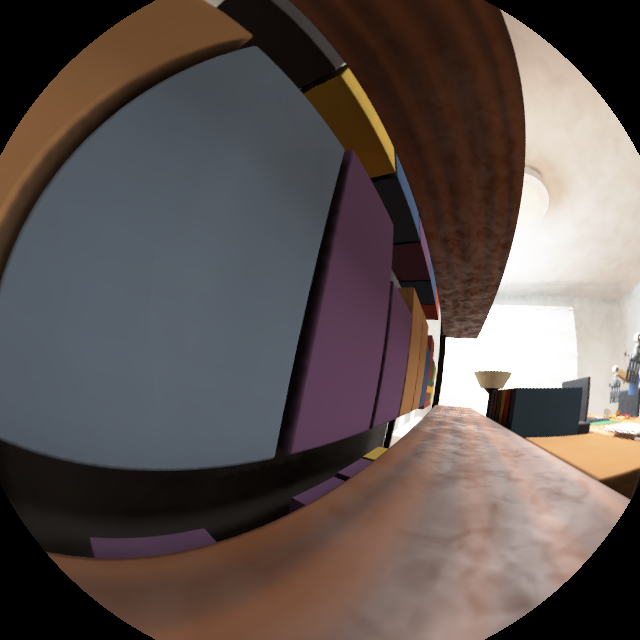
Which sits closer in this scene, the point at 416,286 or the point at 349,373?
the point at 349,373

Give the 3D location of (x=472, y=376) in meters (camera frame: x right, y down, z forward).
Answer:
(2.524, 0.935, 2.888)

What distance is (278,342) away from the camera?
10.0 centimetres

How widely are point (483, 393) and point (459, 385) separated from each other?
1.528ft

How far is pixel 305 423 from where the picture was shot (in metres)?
0.117

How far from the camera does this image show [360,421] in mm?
184

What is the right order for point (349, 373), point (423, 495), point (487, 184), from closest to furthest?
point (423, 495)
point (349, 373)
point (487, 184)

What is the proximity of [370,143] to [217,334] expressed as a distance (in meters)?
0.380

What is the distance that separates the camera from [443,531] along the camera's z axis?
55 millimetres

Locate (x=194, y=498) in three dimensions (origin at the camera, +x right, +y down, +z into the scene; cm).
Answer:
(-22.7, 32.3, 24.9)

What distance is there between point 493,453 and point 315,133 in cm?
36.9

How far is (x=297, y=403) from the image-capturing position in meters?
0.114

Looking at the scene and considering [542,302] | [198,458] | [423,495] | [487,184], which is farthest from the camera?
[542,302]

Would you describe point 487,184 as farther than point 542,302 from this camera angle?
No

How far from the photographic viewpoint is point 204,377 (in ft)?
0.225

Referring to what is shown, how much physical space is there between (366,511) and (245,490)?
419 mm

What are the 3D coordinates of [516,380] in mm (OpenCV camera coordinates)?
(3225, 993, 2421)

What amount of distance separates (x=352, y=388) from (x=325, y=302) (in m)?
0.077

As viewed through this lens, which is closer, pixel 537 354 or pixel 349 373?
pixel 349 373

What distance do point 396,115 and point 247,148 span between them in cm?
26.9

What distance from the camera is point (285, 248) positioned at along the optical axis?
4.01 inches

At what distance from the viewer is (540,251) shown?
6.179 ft

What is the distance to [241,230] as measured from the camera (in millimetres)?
80
